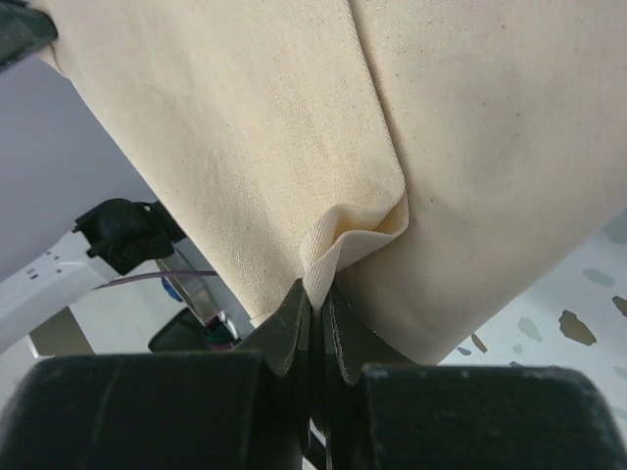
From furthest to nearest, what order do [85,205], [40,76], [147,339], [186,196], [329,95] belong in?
[147,339], [85,205], [40,76], [186,196], [329,95]

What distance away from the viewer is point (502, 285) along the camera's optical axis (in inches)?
5.27

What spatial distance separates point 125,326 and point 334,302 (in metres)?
2.915

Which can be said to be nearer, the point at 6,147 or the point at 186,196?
the point at 186,196

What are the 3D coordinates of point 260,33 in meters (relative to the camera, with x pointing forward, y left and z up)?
(0.158, 0.025, 0.086)

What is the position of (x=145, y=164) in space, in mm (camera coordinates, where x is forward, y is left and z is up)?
(194, 89, 39)

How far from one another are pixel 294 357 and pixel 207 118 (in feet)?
0.461

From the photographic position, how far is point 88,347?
3.407 ft

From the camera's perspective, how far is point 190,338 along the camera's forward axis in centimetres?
237.7

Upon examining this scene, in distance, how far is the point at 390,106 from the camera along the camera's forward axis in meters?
0.137

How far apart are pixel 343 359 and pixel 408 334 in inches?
2.71

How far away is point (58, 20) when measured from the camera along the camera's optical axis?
218mm

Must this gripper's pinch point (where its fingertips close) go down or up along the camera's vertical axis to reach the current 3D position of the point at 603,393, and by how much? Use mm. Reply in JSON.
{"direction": "down", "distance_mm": 58}

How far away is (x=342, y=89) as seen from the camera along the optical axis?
5.67 inches

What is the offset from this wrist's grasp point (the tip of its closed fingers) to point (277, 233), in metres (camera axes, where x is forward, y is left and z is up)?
(0.013, 0.017, 0.021)

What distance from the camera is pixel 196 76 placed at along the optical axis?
0.180 meters

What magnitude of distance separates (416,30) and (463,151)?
43 millimetres

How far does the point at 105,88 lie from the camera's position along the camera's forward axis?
0.675 feet

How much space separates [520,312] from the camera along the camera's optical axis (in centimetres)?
20.4

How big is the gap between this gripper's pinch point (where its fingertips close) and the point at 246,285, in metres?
0.033

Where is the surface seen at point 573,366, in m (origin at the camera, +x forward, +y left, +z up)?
(0.195, -0.129, -0.064)

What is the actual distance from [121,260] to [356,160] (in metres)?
0.419

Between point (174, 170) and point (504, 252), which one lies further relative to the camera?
point (174, 170)

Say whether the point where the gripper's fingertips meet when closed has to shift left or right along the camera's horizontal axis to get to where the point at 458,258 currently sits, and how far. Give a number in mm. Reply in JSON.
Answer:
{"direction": "right", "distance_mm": 49}

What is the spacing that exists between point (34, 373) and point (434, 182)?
0.405 ft

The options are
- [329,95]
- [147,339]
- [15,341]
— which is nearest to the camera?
[329,95]

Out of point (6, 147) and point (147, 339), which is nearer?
point (6, 147)
